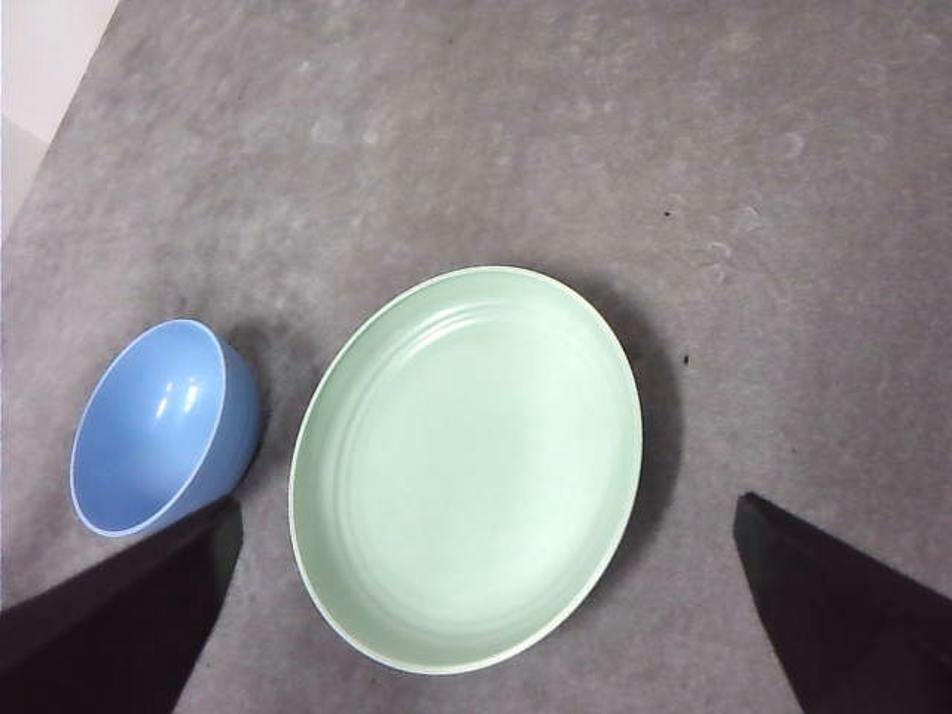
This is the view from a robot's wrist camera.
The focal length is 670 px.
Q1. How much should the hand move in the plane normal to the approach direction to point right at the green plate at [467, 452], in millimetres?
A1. left by 11 and down by 103

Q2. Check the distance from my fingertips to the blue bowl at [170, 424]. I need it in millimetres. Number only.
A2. 405

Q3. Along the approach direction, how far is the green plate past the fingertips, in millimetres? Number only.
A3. 204

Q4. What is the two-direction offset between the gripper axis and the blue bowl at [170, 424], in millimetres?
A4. left by 218 and down by 140

